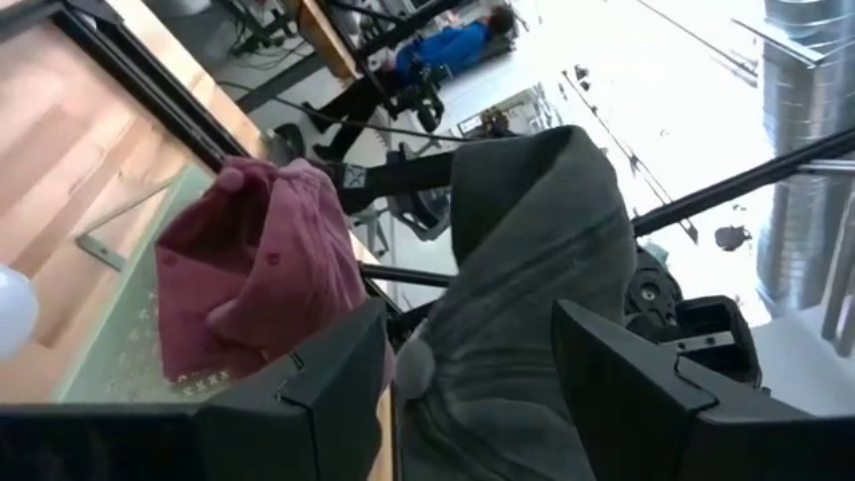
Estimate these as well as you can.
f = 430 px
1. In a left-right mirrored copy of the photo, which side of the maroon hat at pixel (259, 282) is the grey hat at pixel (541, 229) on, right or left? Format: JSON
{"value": "left"}
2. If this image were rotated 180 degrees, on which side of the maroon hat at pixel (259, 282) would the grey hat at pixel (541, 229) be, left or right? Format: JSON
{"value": "left"}
